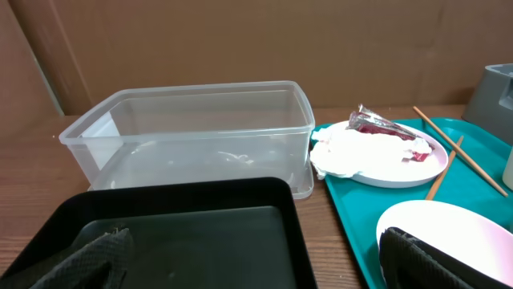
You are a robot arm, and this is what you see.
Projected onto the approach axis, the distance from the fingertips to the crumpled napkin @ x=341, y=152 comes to 25.4cm.
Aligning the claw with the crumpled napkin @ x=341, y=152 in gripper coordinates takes 11.8cm right and 9.8cm down.
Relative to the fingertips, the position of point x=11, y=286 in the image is lower.
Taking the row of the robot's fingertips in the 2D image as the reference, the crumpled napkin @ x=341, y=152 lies above it.
